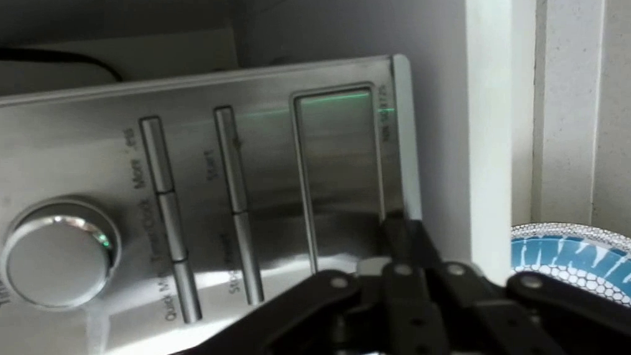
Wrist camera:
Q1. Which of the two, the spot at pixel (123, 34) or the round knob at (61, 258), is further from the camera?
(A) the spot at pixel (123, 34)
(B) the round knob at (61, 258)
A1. (A)

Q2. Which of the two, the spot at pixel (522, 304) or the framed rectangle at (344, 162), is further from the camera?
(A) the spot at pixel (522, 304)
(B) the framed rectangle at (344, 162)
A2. (B)

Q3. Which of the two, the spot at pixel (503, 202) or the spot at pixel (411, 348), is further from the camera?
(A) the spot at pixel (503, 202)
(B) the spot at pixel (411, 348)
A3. (A)

